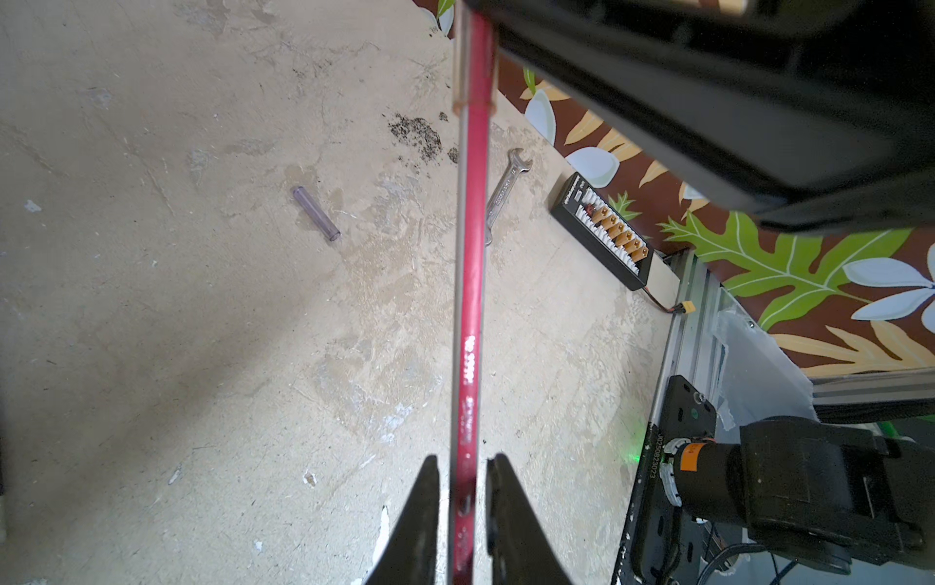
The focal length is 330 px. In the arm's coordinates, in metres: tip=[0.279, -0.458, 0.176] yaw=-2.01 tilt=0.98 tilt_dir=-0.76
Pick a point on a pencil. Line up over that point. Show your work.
Pencil: pixel (468, 282)
Going straight down, the gripper lands at: (369, 462)
Gap right in the image: about -0.019 m, ignoring height (the point only appears right of the landing spot because of the viewpoint)
Gap up in the image: about 0.035 m
Image right, in the arm's axes = (cos(yaw), sin(yaw)) = (cos(-2.01), sin(-2.01)) = (-0.425, -0.905)
Image up, in the arm's axes = (-sin(yaw), cos(yaw)) = (0.905, -0.425)
Move = gap right * image right + gap up * image up = -0.019 * (-0.425, -0.905) + 0.035 * (0.905, -0.425) = (0.040, 0.002) m
Target = tip + move = (0.279, -0.458) + (0.040, 0.002) = (0.319, -0.456) m
Length of the move = sqrt(0.040^2 + 0.002^2) = 0.040 m
Lined up to begin with (within 0.02 m)? 0.040 >= 0.02, so no
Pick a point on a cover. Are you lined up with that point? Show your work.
Cover: pixel (472, 56)
Going straight down, the gripper lands at: (369, 462)
Gap right in the image: about -0.026 m, ignoring height (the point only appears right of the landing spot because of the viewpoint)
Gap up in the image: about 0.076 m
Image right, in the arm's axes = (cos(yaw), sin(yaw)) = (cos(-2.01), sin(-2.01)) = (-0.425, -0.905)
Image up, in the arm's axes = (-sin(yaw), cos(yaw)) = (0.905, -0.425)
Move = gap right * image right + gap up * image up = -0.026 * (-0.425, -0.905) + 0.076 * (0.905, -0.425) = (0.080, -0.009) m
Target = tip + move = (0.279, -0.458) + (0.080, -0.009) = (0.359, -0.467) m
Length of the move = sqrt(0.080^2 + (-0.009)^2) = 0.081 m
Lined up (within 0.02 m)? 0.081 >= 0.02, so no
